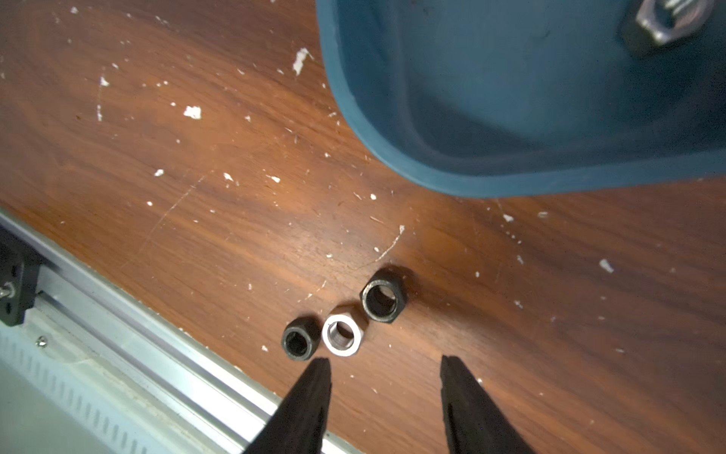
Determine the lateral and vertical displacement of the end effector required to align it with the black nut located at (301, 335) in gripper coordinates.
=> left by 0.054m and down by 0.043m
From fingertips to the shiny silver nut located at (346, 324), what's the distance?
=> 0.068m
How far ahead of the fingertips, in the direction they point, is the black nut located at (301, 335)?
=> 0.057m
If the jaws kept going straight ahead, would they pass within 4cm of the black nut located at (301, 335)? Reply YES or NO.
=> NO
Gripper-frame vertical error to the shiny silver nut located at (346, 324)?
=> down by 0.032m
